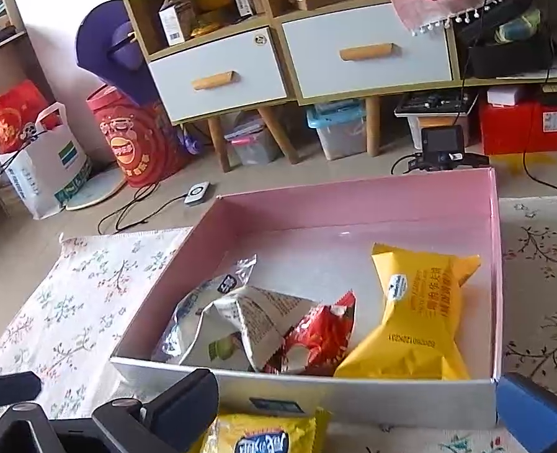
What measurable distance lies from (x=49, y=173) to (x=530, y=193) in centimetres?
157.0

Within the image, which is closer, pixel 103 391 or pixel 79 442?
pixel 79 442

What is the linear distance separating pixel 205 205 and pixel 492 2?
34.02 inches

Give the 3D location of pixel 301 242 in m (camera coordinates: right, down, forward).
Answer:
(0.020, 0.014, 0.403)

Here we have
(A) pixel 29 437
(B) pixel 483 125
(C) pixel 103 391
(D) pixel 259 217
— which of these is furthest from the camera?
(B) pixel 483 125

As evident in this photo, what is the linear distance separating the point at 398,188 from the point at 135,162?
1.243 meters

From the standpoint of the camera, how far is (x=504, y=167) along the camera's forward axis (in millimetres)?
948

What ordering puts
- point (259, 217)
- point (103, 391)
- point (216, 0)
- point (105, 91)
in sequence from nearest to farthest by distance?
point (103, 391) → point (259, 217) → point (216, 0) → point (105, 91)

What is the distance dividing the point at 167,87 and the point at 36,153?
26.62 inches

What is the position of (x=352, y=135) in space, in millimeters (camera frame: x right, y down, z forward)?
(187, -236, 1172)

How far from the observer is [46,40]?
5.143 ft

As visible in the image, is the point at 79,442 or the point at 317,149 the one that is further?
the point at 317,149

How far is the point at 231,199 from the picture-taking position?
1.406 ft

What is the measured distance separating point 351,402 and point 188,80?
108.3 cm

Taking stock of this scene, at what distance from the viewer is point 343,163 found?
1189 millimetres

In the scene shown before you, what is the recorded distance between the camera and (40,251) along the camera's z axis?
1459 millimetres

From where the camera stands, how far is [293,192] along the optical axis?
0.402 meters

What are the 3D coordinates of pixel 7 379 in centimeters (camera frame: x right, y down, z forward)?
(-16.3, 8.2, 22.5)

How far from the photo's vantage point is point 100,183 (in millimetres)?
1673

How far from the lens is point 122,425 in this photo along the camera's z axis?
0.081m

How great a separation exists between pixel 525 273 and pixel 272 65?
899 mm

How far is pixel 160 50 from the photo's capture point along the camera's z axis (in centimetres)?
118.8

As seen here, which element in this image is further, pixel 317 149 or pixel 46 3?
pixel 46 3
